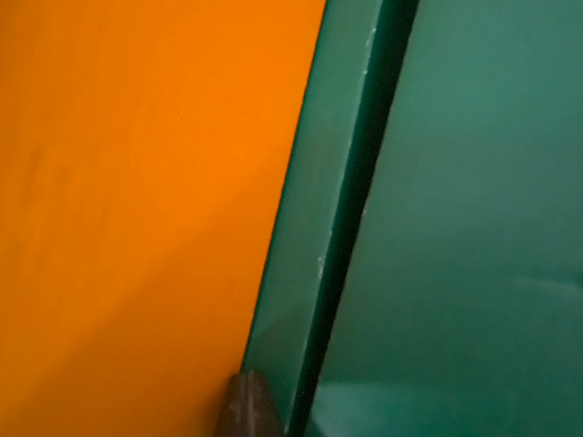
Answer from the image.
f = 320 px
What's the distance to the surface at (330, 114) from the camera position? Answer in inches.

3.3in.

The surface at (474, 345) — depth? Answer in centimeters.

That's 7.2cm.

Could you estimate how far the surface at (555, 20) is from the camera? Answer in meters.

Its depth is about 0.066m.

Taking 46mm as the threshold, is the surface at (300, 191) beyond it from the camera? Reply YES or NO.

YES

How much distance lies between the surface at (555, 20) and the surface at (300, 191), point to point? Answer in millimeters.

About 58mm.

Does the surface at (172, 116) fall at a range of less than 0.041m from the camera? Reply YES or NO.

NO

